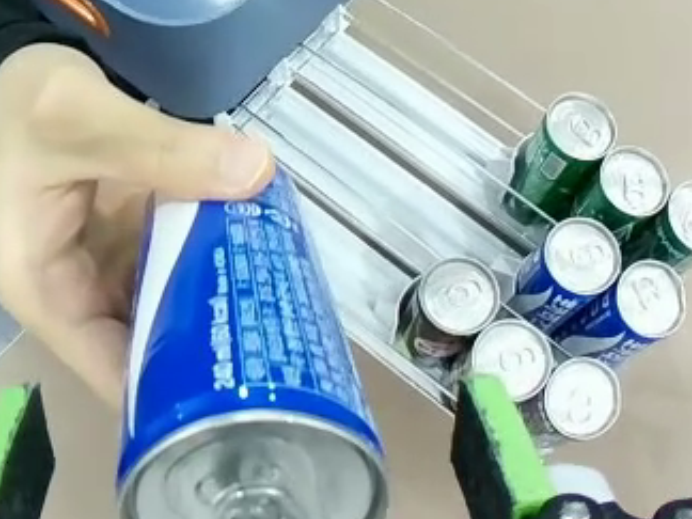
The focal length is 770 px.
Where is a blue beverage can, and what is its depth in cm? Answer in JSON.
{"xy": [250, 385], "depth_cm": 12.3}
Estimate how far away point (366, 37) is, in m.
0.700
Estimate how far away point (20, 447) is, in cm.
12.2
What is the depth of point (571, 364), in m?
0.438
